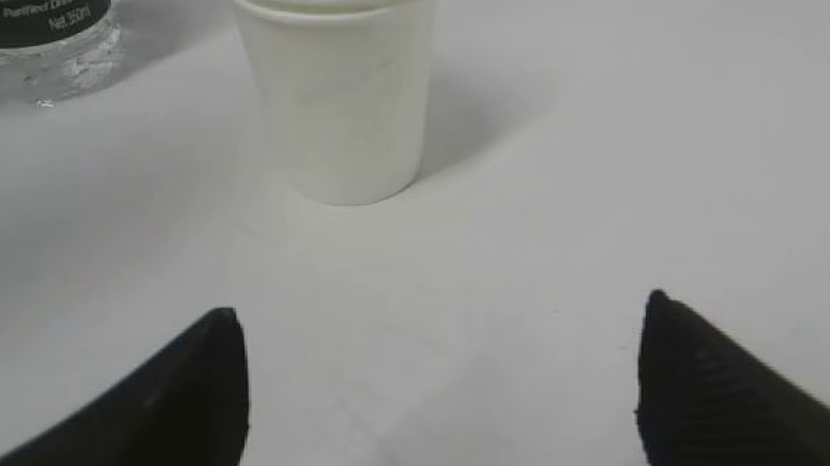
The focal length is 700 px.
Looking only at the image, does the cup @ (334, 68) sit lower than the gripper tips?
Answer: No.
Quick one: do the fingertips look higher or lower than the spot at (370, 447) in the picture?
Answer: Higher.
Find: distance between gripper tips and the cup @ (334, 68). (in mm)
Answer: Around 109 millimeters.
